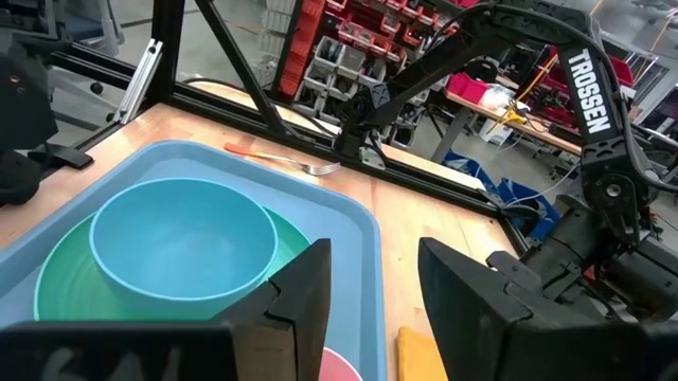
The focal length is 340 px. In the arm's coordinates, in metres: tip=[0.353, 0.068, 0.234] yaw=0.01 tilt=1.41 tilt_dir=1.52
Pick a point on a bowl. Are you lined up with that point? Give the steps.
Bowl: at (184, 236)
Where the gripper would land, going straight down: below the image
Gap right in the image: about -0.109 m
Gap up in the image: about 0.178 m
Image right, in the arm's axes = (cos(yaw), sin(yaw)) = (cos(0.01), sin(0.01)) = (1.000, 0.010)
Image up, in the arm's axes = (-sin(yaw), cos(yaw)) = (-0.010, 1.000)
Move = gap right * image right + gap up * image up = -0.109 * (1.000, 0.010) + 0.178 * (-0.010, 1.000) = (-0.111, 0.177) m
Target = tip + move = (0.353, 0.068) + (-0.111, 0.177) = (0.242, 0.245) m
Distance to move = sqrt((-0.111)^2 + 0.177^2) = 0.209 m
Lined up (within 0.02 m)? 0.209 >= 0.02, so no
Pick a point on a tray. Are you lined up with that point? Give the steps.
Tray: at (328, 216)
Where the gripper would land, going straight down: below the image
Gap right in the image: about 0.048 m
Gap up in the image: about 0.351 m
Image right, in the arm's axes = (cos(yaw), sin(yaw)) = (cos(0.01), sin(0.01)) = (1.000, 0.010)
Image up, in the arm's axes = (-sin(yaw), cos(yaw)) = (-0.010, 1.000)
Move = gap right * image right + gap up * image up = 0.048 * (1.000, 0.010) + 0.351 * (-0.010, 1.000) = (0.044, 0.351) m
Target = tip + move = (0.353, 0.068) + (0.044, 0.351) = (0.397, 0.419) m
Distance to move = sqrt(0.044^2 + 0.351^2) = 0.354 m
Lined up (within 0.02 m)? 0.354 >= 0.02, so no
